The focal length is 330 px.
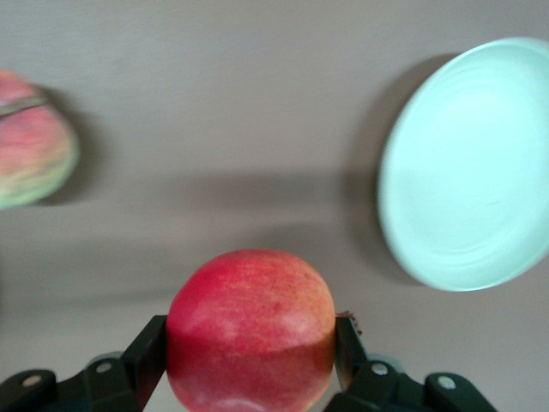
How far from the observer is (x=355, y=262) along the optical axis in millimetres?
316

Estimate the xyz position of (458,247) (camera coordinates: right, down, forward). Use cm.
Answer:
(18.5, 4.1, 33.5)

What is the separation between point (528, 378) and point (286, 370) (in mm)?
459

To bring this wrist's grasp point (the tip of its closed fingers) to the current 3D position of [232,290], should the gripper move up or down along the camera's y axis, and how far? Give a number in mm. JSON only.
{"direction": "up", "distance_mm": 26}

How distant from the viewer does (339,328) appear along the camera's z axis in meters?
0.138

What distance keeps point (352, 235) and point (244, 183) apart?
113mm

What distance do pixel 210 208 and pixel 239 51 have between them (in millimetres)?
122

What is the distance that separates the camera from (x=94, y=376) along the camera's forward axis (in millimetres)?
104

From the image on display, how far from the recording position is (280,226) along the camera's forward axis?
0.289 m

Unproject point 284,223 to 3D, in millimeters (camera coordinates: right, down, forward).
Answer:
(7, 14, 290)

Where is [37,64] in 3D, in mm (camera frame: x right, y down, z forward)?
(-160, -95, 220)

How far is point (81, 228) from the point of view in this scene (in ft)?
0.821

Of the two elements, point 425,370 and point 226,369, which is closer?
point 226,369

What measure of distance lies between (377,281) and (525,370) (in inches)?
10.49

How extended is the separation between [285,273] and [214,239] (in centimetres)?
14.6

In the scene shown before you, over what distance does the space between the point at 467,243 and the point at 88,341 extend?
364 millimetres

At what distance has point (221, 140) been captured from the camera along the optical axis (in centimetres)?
26.0

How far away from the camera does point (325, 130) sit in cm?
27.9

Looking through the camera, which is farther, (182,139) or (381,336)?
(381,336)

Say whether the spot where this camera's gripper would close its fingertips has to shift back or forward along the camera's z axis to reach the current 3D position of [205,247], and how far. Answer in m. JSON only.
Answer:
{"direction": "forward", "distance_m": 0.114}

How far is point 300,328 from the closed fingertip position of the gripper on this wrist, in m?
0.040

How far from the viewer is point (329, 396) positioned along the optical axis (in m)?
0.343

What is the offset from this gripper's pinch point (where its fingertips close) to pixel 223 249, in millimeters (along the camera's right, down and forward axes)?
(-34, -24, 118)

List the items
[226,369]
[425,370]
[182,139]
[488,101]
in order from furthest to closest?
[425,370] > [488,101] > [182,139] > [226,369]

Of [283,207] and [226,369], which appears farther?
[283,207]

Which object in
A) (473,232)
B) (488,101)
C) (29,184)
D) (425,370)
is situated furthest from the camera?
(425,370)

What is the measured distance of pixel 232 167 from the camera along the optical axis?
26.8 cm
